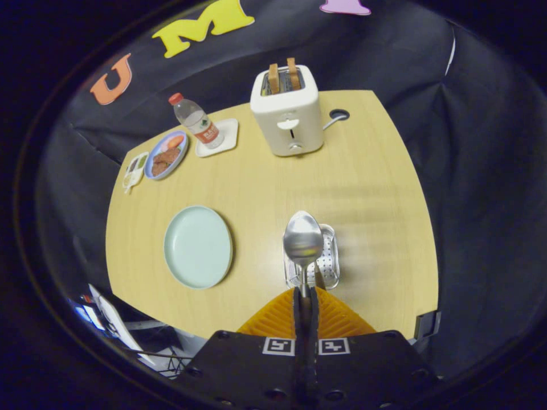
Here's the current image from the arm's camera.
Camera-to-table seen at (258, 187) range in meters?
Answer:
0.41
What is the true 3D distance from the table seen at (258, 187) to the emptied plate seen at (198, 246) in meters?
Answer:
0.21
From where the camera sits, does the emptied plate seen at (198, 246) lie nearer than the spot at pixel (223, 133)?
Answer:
yes
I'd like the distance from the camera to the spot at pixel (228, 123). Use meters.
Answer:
0.52
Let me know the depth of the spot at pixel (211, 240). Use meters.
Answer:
0.39
